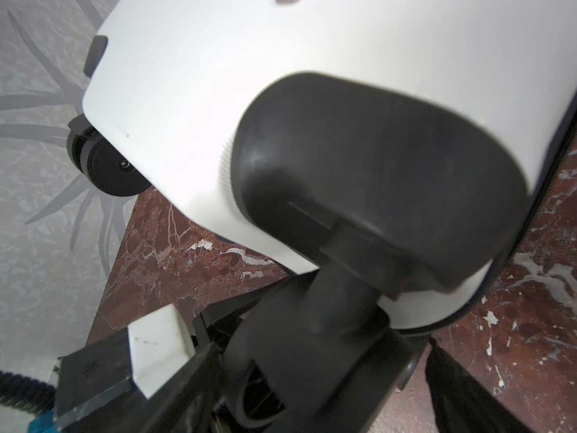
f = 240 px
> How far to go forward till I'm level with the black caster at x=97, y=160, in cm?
It's 14.6 cm.
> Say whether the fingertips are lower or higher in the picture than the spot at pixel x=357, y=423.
In the picture, the fingertips appear higher than the spot at pixel x=357, y=423.
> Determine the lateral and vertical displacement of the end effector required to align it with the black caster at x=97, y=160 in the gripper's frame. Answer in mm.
Move 184 mm to the left and 36 mm up.
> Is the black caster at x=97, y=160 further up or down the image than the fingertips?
In the image, the black caster at x=97, y=160 appears further up.
